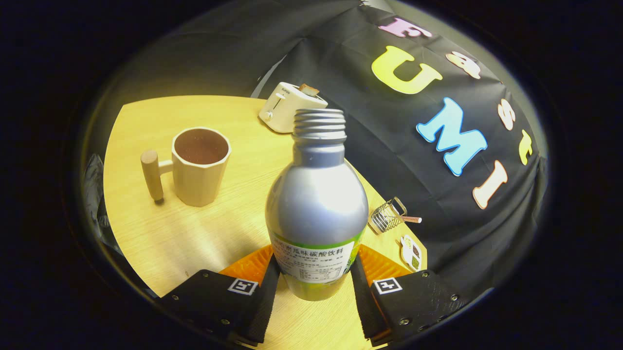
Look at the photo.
The image puts the wooden-handled cup seen at (x=199, y=165) at a depth of 14.5 centimetres.
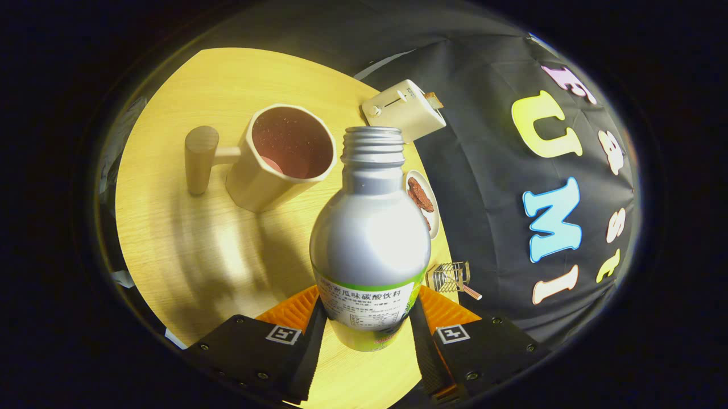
The image puts the beige cup seen at (x=281, y=156) at a depth of 22.1 centimetres.
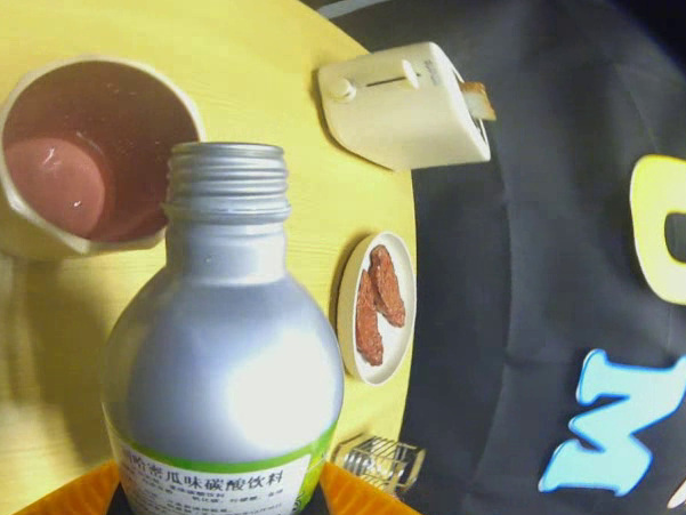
The image puts the green-and-white label seen at (x=217, y=497) at a depth of 6.8 centimetres.
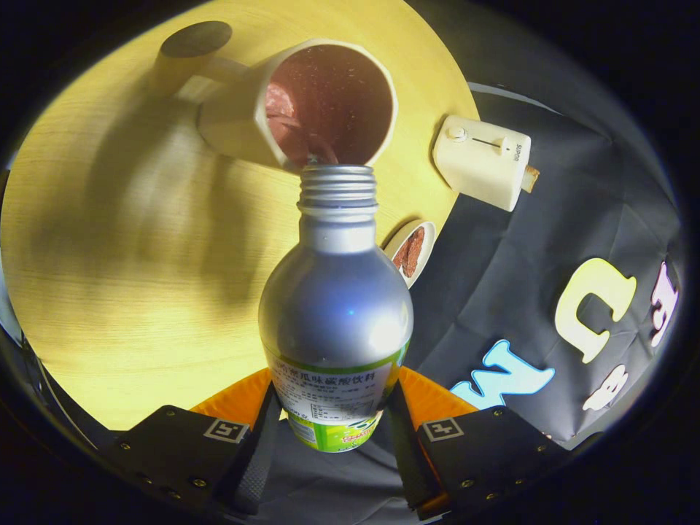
The image puts the bottle seen at (x=335, y=313) at a depth of 7.3 centimetres.
